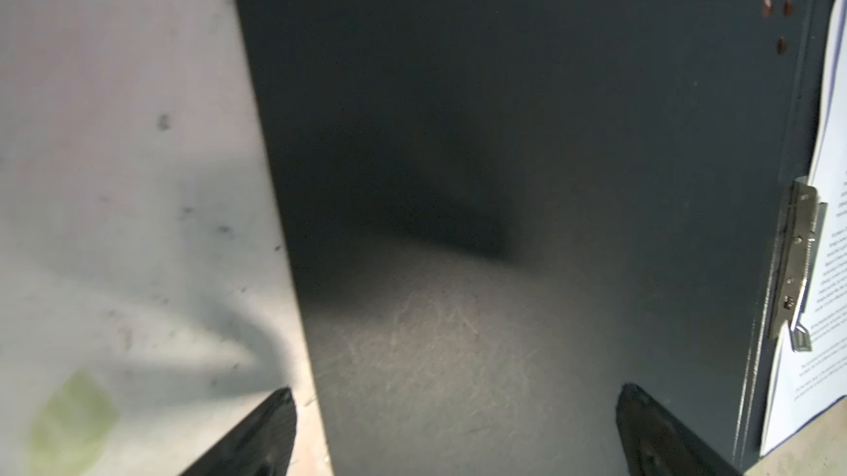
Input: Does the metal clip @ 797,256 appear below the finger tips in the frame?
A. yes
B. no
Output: B
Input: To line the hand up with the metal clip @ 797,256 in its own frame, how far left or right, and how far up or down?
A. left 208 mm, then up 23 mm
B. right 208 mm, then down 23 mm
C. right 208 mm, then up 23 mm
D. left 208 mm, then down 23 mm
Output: B
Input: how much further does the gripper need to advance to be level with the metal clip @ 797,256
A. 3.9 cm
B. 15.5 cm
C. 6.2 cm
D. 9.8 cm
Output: D
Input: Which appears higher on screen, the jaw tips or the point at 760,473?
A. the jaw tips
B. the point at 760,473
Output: A
